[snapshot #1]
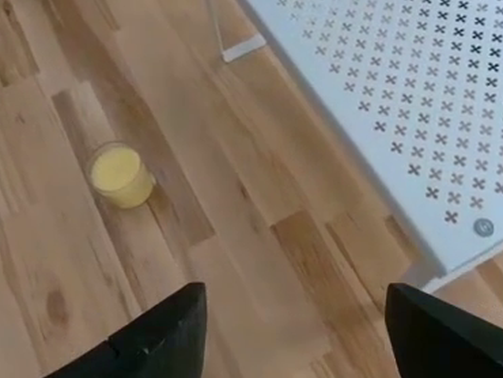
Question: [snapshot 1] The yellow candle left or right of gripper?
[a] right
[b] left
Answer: b

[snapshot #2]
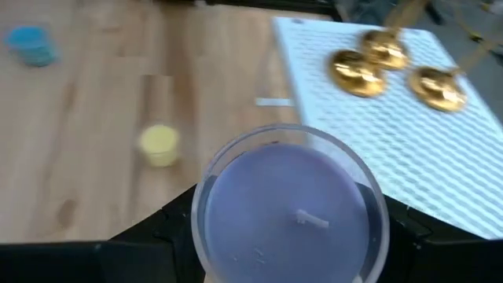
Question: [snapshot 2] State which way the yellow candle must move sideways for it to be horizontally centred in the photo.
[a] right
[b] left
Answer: a

